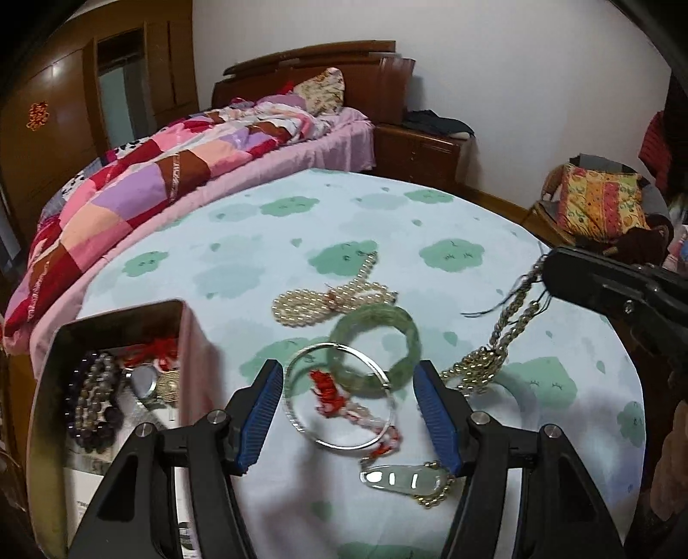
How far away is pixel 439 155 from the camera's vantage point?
1.229 m

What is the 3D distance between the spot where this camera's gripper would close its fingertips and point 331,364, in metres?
0.033

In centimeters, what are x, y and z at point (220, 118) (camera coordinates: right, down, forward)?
(-70.5, -99.9, 110.6)

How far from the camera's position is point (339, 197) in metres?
0.315

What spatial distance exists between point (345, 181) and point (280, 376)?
0.307 meters

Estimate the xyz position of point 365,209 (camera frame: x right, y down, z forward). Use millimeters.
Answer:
(21, -102, 298)

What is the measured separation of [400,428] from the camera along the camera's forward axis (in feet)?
0.460

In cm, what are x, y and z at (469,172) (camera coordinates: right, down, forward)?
(83.0, -83.9, 151.1)

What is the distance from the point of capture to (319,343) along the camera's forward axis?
6.72 inches

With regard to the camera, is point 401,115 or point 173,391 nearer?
point 173,391

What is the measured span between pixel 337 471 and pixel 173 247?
282 mm

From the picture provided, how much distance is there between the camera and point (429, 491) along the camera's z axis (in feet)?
0.346

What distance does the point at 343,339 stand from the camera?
182 millimetres

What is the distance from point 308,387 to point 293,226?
18.0 cm

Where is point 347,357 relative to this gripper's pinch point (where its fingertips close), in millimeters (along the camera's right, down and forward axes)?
(1, 6, 45)

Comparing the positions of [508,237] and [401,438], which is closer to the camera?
[401,438]

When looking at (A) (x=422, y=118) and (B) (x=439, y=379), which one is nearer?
(B) (x=439, y=379)

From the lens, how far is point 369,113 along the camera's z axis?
1361mm

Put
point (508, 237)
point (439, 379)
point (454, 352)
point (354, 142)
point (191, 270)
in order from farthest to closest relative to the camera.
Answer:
point (354, 142)
point (508, 237)
point (191, 270)
point (454, 352)
point (439, 379)

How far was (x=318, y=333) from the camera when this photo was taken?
0.189 m

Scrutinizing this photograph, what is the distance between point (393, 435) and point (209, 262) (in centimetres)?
22.6

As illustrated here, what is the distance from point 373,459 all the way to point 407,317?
0.097 m

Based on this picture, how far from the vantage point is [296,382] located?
16.2 centimetres

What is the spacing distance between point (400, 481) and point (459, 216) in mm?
281

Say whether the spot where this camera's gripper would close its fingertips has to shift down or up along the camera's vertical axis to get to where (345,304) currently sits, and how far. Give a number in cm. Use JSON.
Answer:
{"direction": "up", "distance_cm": 2.9}

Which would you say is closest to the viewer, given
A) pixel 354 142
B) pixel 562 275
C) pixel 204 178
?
pixel 562 275

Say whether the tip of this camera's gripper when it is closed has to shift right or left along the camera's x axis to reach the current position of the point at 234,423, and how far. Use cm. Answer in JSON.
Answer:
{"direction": "left", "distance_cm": 3.6}
